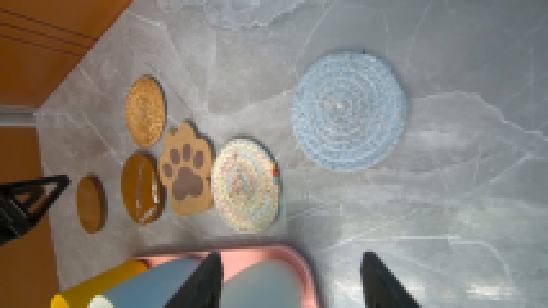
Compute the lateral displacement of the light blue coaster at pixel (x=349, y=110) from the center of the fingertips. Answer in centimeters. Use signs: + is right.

5.3

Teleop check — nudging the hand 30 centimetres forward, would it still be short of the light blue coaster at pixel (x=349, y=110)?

no

